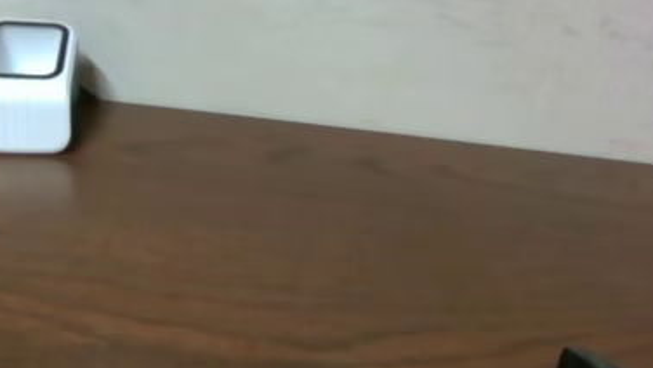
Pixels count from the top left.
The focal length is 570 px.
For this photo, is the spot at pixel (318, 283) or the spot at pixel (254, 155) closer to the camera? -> The spot at pixel (318, 283) is closest.
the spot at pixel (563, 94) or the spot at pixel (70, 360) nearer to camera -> The spot at pixel (70, 360) sits closer.
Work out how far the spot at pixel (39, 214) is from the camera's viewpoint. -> Depth: 15.5 inches.
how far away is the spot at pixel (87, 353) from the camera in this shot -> 11.6 inches, roughly.
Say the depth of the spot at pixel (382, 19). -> That's 21.6 inches.
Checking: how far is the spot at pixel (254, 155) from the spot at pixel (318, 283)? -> Approximately 7.2 inches.
